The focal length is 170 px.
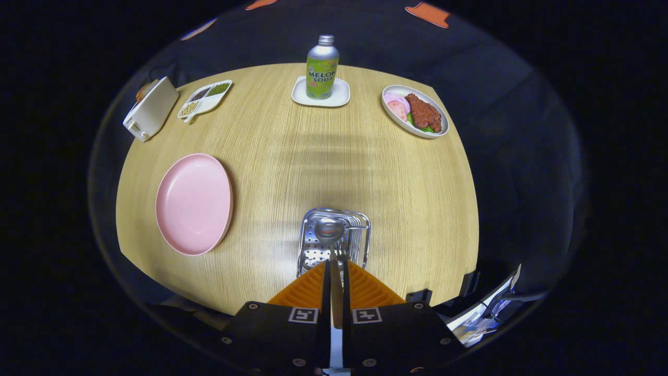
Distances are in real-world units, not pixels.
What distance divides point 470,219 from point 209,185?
57.3cm

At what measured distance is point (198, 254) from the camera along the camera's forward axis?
7.83 inches

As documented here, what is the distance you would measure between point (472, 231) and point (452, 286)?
162mm

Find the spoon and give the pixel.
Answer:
(329, 228)

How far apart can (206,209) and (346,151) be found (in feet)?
0.955

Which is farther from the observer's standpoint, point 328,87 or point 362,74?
point 362,74

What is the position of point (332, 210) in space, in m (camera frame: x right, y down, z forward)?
(-0.008, 0.029, 0.277)

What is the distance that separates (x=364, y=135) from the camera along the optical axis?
0.332 metres

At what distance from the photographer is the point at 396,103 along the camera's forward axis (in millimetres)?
348

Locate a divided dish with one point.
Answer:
[204, 98]

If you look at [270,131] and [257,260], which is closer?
[257,260]

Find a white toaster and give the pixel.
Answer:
(150, 108)

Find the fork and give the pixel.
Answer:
(340, 257)

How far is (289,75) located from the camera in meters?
0.363

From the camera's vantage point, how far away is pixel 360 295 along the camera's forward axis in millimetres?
89

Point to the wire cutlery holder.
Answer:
(365, 229)

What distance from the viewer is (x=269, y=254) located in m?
0.249

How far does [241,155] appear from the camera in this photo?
285 millimetres

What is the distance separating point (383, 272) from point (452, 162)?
0.336m

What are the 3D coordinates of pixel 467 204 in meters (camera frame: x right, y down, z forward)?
(0.319, 0.028, 0.330)

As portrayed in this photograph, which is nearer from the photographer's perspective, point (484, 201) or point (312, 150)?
point (312, 150)

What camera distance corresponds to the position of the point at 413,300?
0.241m

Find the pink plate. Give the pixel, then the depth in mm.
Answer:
(194, 202), 239 mm
